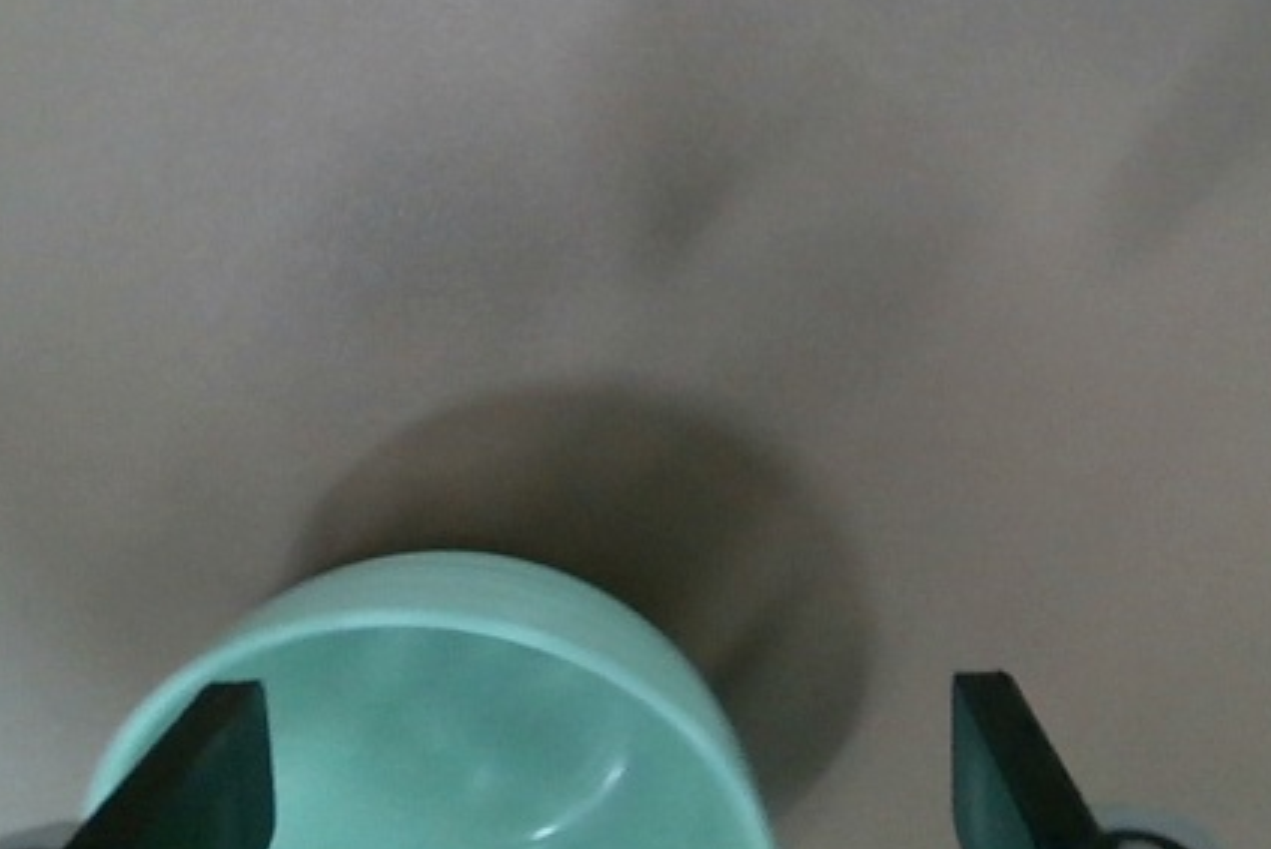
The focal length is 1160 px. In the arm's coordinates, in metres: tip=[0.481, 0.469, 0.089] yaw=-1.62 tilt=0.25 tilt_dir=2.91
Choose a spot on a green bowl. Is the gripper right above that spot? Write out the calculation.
Green bowl: pixel (451, 808)
Spot straight below the gripper: (656, 404)
Error right in the image ≈ -0.044 m
Error up in the image ≈ -0.081 m
Image right, in the arm's axes = (cos(yaw), sin(yaw)) = (cos(-1.62), sin(-1.62)) = (-0.049, -0.999)
Image up, in the arm's axes = (-sin(yaw), cos(yaw)) = (0.999, -0.049)
Move = error right × image right + error up × image up = -0.044 × (-0.049, -0.999) + (-0.081) × (0.999, -0.049) = (-0.079, 0.048) m
Target = tip + move = (0.481, 0.469) + (-0.079, 0.048) = (0.402, 0.517) m
Length of the move = √((-0.079)² + 0.048²) = 0.092 m
Lined up (within 0.02 m)? 0.092 ≥ 0.02, so no
